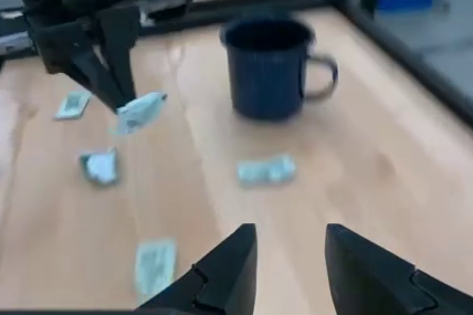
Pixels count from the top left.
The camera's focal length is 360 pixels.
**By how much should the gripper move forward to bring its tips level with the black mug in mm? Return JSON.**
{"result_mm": 358}

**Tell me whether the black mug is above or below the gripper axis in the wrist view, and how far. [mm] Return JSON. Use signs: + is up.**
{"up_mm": 56}

